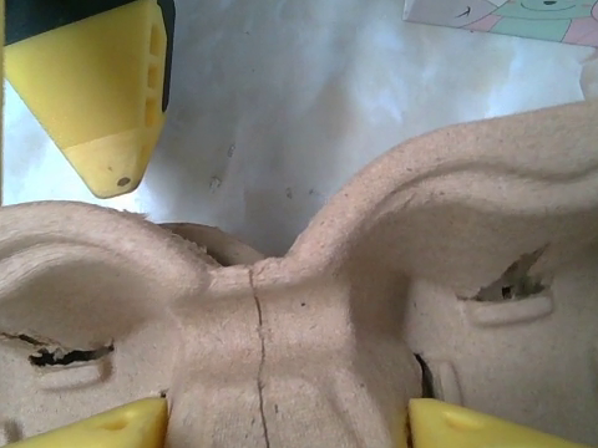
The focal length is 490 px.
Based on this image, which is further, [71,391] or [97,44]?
[97,44]

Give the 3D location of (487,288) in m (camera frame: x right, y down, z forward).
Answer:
(0.038, 0.013, 0.100)

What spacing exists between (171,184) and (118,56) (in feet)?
0.202

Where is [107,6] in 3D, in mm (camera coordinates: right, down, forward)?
(-59, -67, 151)

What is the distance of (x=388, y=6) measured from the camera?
209mm

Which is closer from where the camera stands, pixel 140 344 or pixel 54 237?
pixel 54 237

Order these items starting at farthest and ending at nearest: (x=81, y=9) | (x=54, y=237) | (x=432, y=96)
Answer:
(x=432, y=96), (x=81, y=9), (x=54, y=237)

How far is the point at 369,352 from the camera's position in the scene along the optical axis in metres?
0.084

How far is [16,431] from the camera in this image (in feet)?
0.326

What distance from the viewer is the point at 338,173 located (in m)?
0.203

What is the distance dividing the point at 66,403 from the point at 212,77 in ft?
0.479

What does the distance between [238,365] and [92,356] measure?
0.040m

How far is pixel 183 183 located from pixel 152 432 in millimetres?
134

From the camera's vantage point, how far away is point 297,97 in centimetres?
20.5

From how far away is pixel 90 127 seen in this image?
15.5 centimetres

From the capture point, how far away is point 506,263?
0.092 meters

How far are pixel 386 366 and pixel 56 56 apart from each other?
5.40 inches

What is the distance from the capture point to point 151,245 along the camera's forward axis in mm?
74

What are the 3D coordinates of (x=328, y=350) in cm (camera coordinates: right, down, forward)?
(0.5, 2.0, 7.8)

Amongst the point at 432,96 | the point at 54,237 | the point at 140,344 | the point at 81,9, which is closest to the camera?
the point at 54,237

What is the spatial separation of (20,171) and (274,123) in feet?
0.356

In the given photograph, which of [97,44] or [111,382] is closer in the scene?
[111,382]

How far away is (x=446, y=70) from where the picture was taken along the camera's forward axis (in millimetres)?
207
